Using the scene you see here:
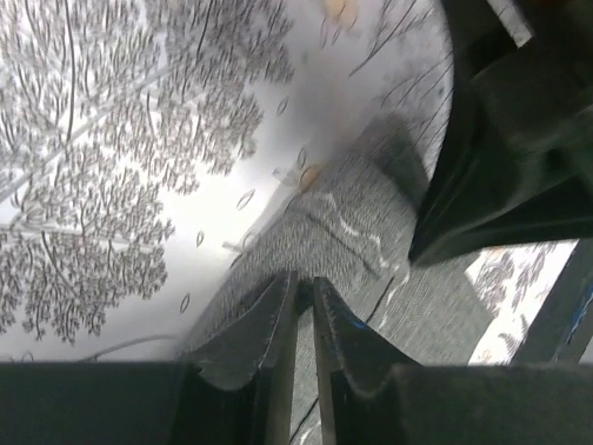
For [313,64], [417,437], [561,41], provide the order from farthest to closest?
[313,64]
[561,41]
[417,437]

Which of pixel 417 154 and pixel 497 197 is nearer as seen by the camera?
pixel 497 197

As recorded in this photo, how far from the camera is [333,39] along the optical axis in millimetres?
159

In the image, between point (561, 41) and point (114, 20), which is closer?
point (561, 41)

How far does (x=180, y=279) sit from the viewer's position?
0.144 meters

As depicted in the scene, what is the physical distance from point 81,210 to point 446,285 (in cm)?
17.2

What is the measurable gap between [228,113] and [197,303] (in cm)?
6.1

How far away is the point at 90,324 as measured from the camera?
0.130m

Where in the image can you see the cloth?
(304, 284)

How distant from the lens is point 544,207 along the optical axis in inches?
5.89

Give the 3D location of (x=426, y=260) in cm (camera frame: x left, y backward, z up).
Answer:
(-5.3, -18.5, -1.5)

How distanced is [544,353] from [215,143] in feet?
1.076

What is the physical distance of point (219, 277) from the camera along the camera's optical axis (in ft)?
0.501

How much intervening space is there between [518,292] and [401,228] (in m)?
0.153

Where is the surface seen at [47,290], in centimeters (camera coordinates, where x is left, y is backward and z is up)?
(6.5, -12.1, -1.8)

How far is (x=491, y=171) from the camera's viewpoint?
0.403 feet

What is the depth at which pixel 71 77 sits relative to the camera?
0.373 ft

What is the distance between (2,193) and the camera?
110 millimetres
